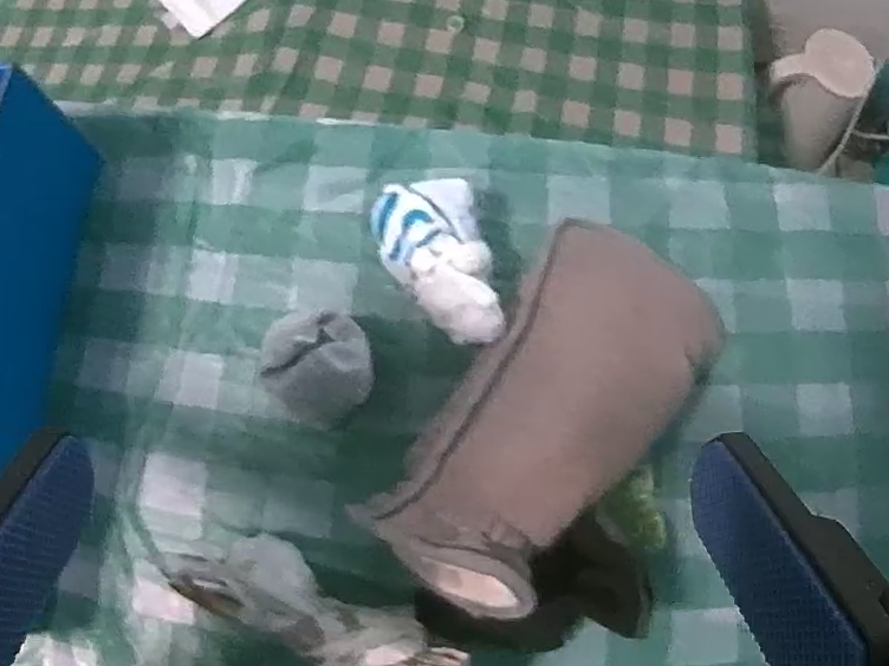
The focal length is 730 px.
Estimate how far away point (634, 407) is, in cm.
30.5
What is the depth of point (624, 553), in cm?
28.3
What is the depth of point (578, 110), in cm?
80.2
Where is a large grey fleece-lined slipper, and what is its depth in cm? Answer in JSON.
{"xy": [563, 417], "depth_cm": 29.8}
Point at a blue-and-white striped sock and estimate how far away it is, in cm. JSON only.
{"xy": [435, 250], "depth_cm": 35.4}
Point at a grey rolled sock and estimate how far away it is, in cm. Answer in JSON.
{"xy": [315, 363], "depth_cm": 33.7}
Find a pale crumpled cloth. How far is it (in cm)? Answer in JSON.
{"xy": [303, 604], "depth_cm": 29.1}
